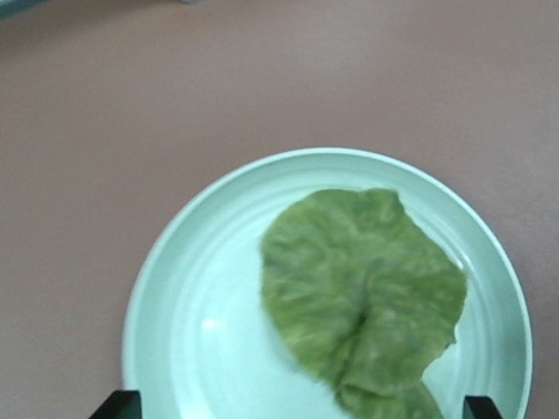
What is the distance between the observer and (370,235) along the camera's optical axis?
0.290m

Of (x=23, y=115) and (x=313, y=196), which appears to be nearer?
(x=313, y=196)

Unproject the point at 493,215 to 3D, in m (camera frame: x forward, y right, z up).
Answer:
(0.307, 0.125, -0.004)

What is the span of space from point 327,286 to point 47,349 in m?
0.149

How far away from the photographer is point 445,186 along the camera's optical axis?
0.941 ft

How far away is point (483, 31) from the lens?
13.64 inches

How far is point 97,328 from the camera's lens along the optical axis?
0.295m

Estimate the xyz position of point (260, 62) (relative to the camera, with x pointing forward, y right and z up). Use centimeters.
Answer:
(34.3, -1.1, 9.1)

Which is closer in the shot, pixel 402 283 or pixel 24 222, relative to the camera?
pixel 402 283

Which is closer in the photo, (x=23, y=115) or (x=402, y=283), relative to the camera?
(x=402, y=283)

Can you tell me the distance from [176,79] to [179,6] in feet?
0.175

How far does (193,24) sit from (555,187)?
0.246m

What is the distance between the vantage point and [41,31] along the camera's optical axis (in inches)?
13.90

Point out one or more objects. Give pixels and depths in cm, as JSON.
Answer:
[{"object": "lettuce", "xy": [364, 301], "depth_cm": 28.0}, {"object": "plate", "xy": [208, 338], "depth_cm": 28.5}]

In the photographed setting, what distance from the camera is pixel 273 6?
0.355 meters

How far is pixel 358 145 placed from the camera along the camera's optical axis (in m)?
0.324

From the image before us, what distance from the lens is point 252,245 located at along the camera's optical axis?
0.986 ft

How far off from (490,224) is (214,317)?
0.164 m
